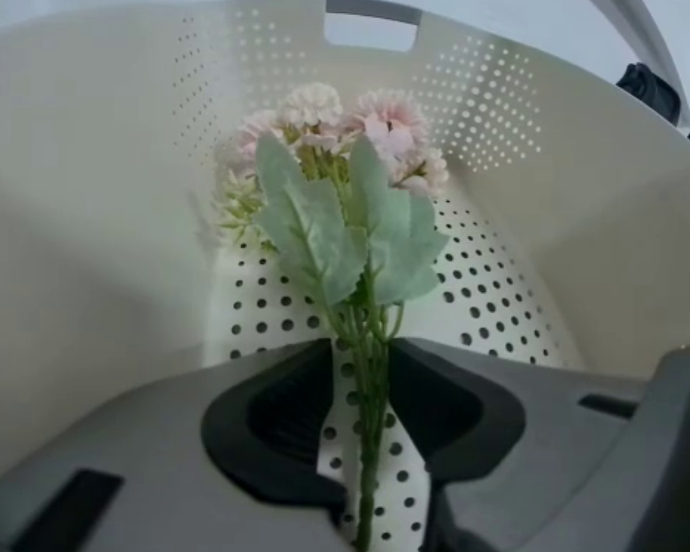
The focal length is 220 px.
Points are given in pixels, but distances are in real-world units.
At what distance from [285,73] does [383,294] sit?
0.165 m

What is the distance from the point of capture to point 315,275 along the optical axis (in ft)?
0.342

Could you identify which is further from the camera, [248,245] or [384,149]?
[248,245]

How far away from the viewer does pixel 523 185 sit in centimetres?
12.7

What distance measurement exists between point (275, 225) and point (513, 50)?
22.1 cm

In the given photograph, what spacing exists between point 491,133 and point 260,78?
0.191 metres

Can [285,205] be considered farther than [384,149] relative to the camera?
No

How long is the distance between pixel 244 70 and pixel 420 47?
0.134 m

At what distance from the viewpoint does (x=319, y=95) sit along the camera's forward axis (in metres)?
0.110

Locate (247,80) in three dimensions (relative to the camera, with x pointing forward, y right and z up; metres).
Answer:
(0.116, -0.074, 0.137)

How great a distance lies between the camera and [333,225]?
3.96 inches

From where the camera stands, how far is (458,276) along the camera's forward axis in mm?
140

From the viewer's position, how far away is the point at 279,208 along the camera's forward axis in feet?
0.324

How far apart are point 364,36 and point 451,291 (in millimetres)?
189

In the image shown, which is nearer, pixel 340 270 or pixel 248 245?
pixel 340 270

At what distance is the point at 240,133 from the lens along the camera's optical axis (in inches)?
4.59

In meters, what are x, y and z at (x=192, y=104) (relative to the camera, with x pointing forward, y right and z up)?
(0.092, -0.092, 0.095)

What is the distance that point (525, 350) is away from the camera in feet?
0.407

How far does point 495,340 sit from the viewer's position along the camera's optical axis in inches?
4.70

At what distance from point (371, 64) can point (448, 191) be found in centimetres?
12.6

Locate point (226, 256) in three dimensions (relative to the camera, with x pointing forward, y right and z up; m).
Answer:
(0.136, -0.076, 0.011)
